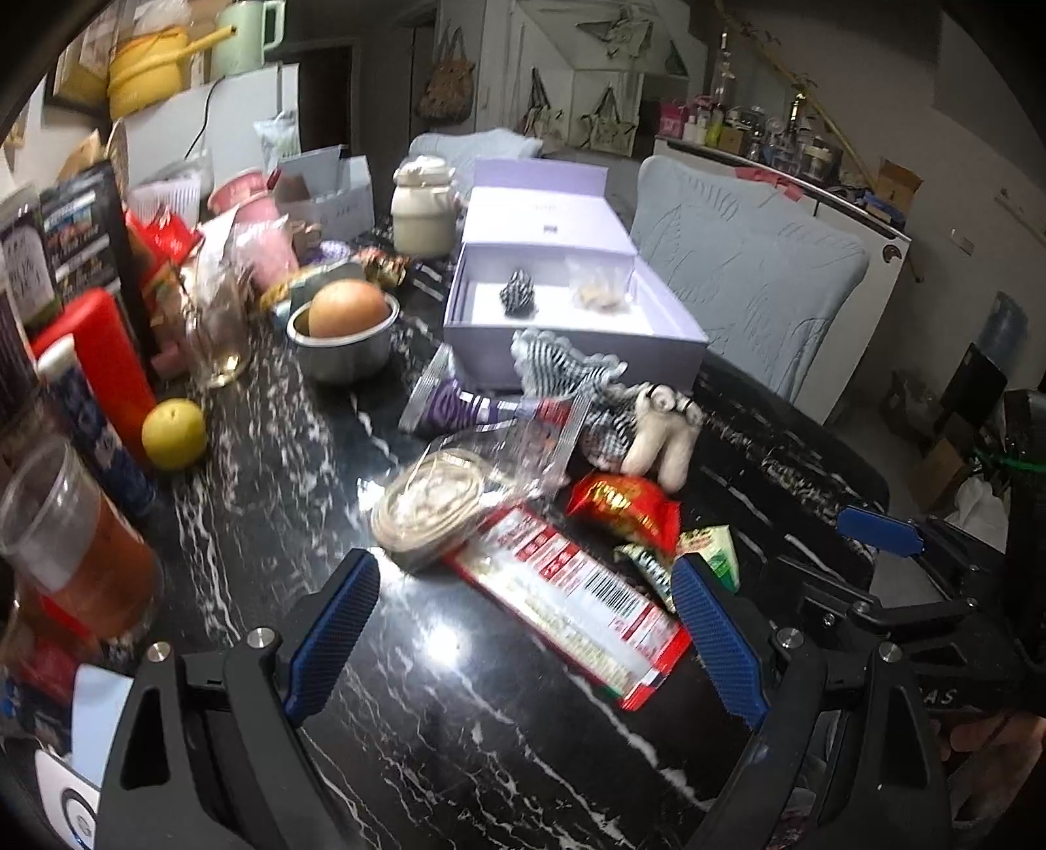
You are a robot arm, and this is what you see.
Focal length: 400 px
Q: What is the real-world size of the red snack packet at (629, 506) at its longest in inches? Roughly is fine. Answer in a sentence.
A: Lengthwise, the red snack packet at (629, 506) comes in at around 3 inches.
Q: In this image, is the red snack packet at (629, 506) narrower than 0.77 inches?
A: No.
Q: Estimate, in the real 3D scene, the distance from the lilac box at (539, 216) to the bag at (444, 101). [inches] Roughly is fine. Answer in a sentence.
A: The distance separating the lilac box at (539, 216) and the bag at (444, 101) is roughly 78 inches.
